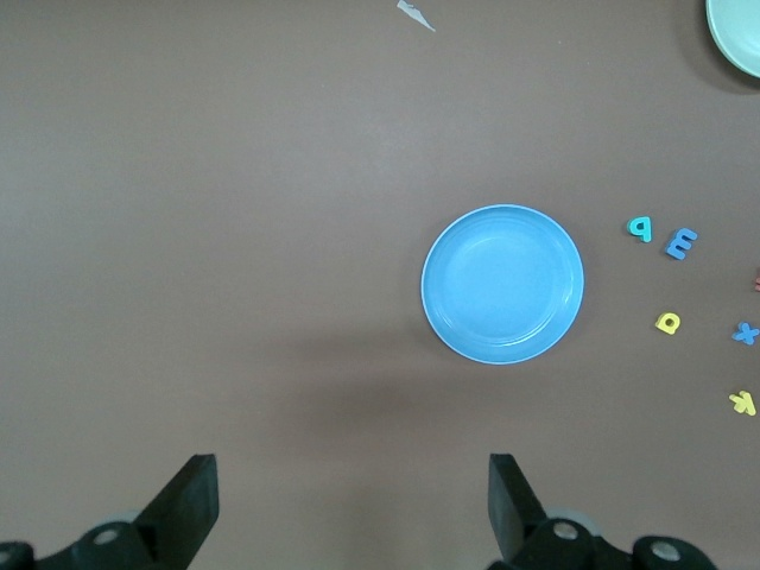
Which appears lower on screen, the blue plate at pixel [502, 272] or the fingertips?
The fingertips
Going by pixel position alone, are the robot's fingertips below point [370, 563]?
No
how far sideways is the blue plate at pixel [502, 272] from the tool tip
Right 0.158 m
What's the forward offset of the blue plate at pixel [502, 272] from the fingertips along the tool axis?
0.416 m
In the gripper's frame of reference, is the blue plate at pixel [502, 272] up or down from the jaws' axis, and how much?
Up 0.048 m
